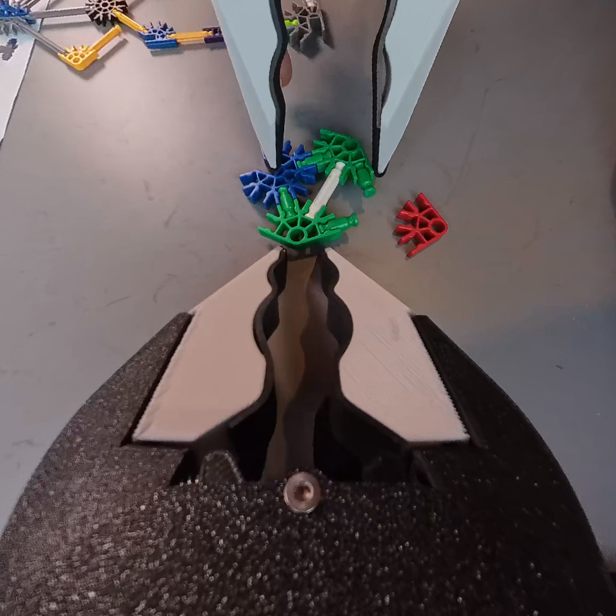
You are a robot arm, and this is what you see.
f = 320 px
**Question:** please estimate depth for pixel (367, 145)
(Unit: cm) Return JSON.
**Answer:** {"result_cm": 16.7}

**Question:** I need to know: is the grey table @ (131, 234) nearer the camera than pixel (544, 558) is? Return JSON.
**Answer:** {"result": false}

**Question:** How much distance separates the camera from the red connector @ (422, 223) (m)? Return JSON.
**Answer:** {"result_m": 0.156}

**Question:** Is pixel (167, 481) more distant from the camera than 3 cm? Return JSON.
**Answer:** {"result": true}

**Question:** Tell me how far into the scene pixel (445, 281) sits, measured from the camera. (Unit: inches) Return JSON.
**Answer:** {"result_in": 6.0}

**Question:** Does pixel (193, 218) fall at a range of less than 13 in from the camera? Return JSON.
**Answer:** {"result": true}

